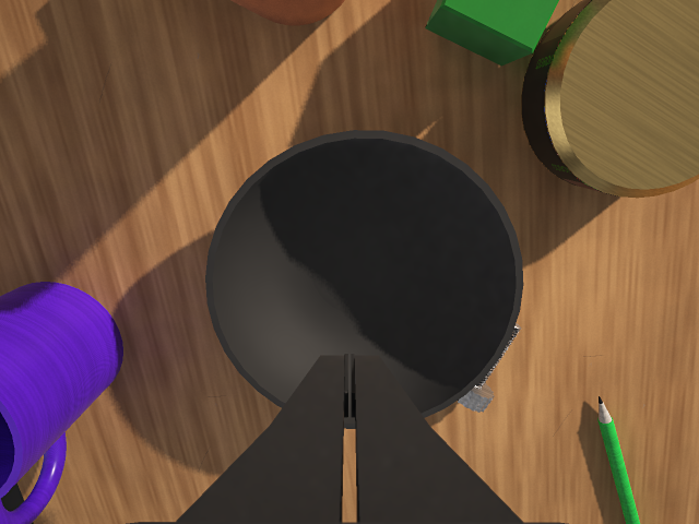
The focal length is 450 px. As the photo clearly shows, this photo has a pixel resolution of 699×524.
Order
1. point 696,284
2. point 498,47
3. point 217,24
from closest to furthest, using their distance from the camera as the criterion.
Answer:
point 498,47
point 217,24
point 696,284

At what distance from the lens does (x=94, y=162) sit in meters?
0.216

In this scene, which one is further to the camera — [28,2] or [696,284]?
[696,284]

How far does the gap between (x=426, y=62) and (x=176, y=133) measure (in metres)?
0.120

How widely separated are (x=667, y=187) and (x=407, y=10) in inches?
5.16

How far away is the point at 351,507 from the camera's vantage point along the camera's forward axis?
27.3cm

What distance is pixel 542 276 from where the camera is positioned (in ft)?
0.755

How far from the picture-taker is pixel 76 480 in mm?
269

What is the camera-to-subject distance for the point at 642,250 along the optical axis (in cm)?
22.6

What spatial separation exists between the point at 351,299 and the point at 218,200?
82mm

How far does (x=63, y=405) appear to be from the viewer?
0.635 ft

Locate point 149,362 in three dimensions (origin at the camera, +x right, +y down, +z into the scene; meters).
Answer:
(-0.109, 0.055, 0.246)

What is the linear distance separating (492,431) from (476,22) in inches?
8.23

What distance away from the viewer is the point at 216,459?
264mm

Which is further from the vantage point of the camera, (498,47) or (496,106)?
(496,106)

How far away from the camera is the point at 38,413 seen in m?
0.178

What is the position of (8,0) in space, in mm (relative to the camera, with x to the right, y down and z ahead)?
(-149, -114, 196)
